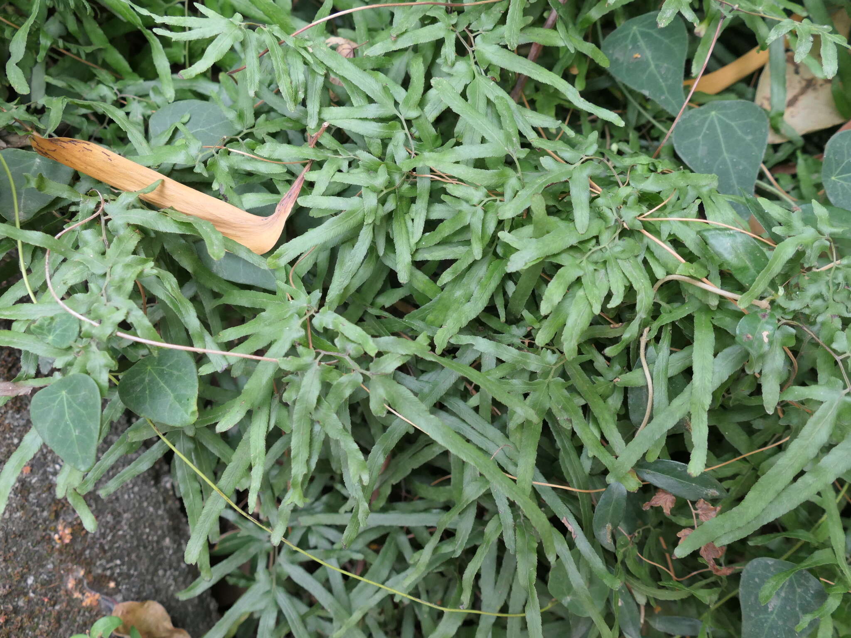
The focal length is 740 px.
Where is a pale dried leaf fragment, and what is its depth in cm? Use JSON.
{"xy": [174, 190], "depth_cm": 35.4}
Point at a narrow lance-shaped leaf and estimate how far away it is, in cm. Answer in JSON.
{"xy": [700, 388], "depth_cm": 32.9}
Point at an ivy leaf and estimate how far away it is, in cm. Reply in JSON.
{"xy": [724, 143], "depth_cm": 38.0}
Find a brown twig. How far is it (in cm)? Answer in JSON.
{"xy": [124, 333], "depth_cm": 31.7}
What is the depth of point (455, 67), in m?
0.359
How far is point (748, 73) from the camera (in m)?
0.416
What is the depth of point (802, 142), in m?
0.415
